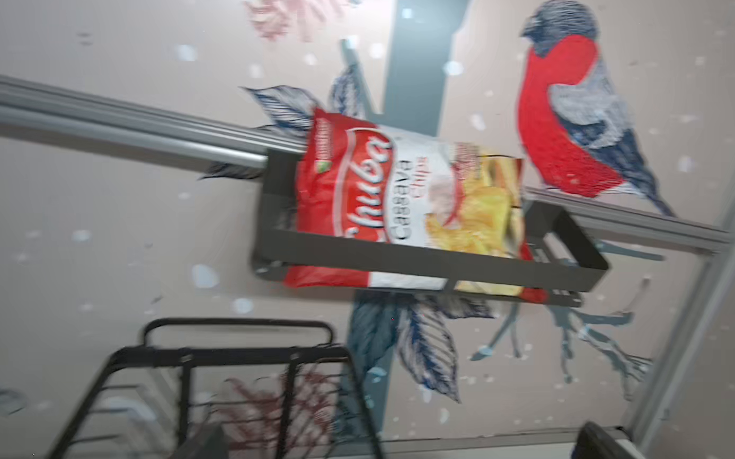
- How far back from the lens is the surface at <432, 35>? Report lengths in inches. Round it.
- 18 inches from the camera.
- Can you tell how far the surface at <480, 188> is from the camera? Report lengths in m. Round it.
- 0.39 metres.
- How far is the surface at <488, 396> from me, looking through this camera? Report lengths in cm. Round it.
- 65 centimetres.
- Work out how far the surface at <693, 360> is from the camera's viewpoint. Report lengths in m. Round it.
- I'd estimate 0.64 metres.
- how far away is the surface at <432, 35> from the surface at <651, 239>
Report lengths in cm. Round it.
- Best guess: 52 centimetres.
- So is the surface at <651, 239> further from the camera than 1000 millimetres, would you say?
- No.
